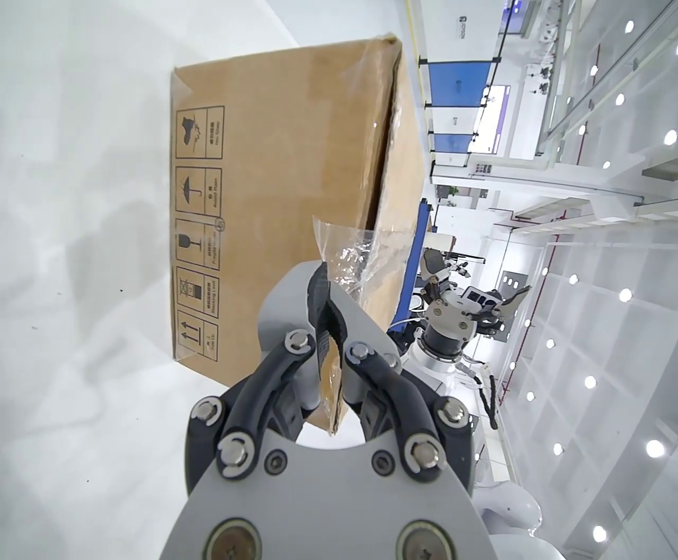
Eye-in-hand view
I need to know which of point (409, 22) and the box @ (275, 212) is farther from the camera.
Point (409, 22) is further.

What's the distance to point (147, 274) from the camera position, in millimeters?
Roughly 190 millimeters from the viewpoint.

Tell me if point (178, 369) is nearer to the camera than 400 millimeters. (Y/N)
Y.

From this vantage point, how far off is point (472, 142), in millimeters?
Roughly 5117 millimeters.

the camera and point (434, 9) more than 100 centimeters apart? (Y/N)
Y.

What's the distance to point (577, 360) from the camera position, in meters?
Maybe 4.937 meters.

